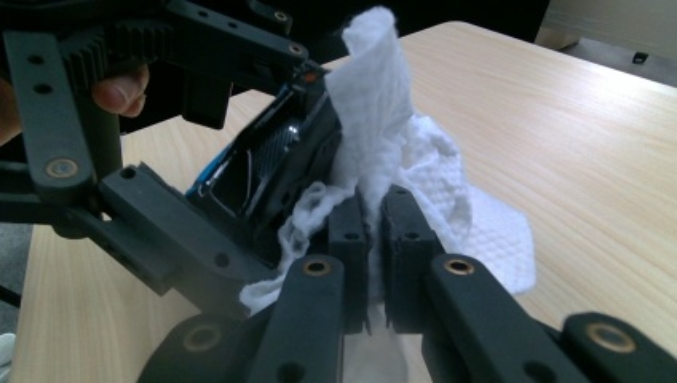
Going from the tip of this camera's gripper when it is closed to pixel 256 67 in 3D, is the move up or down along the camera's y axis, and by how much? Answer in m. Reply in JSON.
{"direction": "up", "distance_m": 0.054}

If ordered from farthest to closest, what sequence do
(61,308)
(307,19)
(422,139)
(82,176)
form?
(307,19) > (61,308) > (422,139) > (82,176)

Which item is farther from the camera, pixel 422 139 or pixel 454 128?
pixel 454 128

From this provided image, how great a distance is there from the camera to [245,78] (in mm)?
135

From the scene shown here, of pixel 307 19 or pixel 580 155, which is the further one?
pixel 307 19

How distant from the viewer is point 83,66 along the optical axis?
99mm

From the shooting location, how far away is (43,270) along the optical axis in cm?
26.9

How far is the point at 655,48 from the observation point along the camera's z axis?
124.0 centimetres

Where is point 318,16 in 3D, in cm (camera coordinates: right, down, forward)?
(-4.4, -39.4, 78.1)

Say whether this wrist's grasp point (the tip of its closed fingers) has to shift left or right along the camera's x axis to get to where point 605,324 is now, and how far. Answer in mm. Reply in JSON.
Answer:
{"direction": "right", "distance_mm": 33}

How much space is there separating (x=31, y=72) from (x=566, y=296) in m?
0.26

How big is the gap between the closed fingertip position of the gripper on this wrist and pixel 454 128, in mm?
262

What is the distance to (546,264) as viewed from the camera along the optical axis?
8.80 inches

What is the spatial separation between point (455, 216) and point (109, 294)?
252 millimetres

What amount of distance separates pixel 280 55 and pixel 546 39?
1.85 m

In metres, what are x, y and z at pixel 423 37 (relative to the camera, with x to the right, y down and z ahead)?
(0.128, -0.229, 0.516)

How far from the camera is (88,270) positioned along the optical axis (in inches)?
10.38

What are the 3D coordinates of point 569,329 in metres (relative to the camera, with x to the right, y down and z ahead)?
(0.036, 0.022, 0.054)

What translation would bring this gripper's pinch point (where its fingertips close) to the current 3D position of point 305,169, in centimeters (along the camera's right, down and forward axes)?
(-1.8, -1.2, -1.6)

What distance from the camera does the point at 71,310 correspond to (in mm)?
239

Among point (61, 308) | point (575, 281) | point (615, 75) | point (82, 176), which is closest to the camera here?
point (82, 176)

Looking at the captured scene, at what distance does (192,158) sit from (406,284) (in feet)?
1.09

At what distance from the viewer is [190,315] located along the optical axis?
226mm

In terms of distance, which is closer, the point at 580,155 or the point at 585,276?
the point at 585,276

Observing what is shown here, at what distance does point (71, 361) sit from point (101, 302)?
4.0 centimetres

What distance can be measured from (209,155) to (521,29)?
1.17m

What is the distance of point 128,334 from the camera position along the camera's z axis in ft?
0.73
